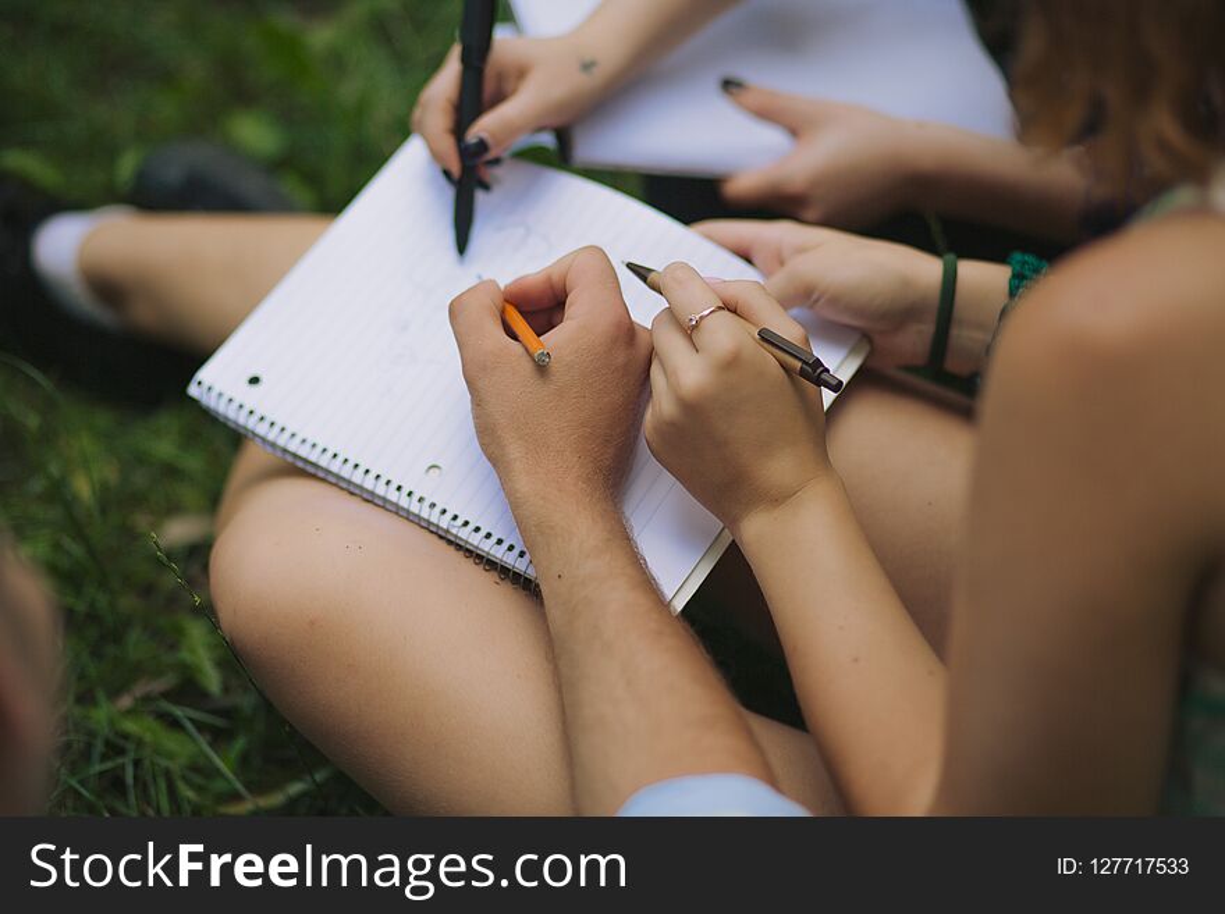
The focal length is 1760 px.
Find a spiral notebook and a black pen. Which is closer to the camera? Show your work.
Spiral notebook: at (405, 377), depth ≈ 79.8 cm
Black pen: at (769, 342), depth ≈ 71.1 cm
Compare the depths: 71.1 < 79.8
Closer to the camera: black pen
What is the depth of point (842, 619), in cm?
67.9
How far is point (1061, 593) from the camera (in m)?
0.567
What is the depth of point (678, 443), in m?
0.718
